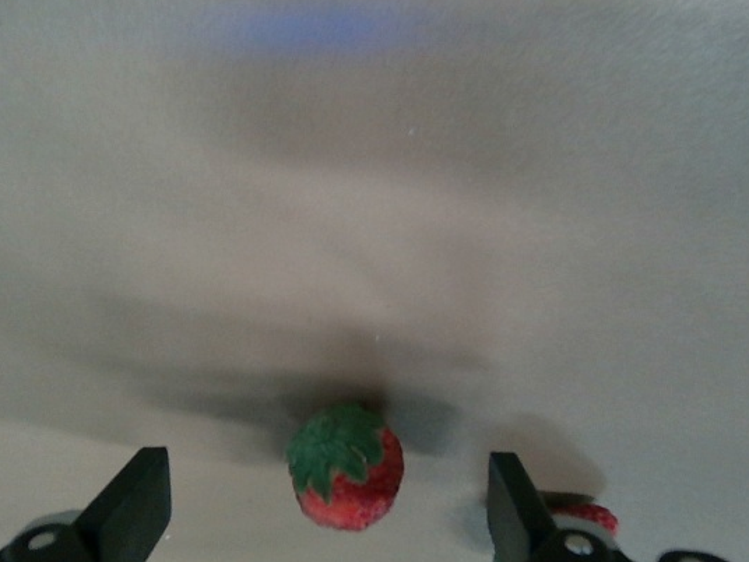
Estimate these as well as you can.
Q: In the robot's wrist image, does the tool tip move up or down to aim at the strawberry near (345, 457)?
A: Shift up, then it points at the strawberry near (345, 457).
Q: What's the lateral misalignment of the strawberry near (345, 457) relative to the jaws?
A: Estimate: 0.4 centimetres right.
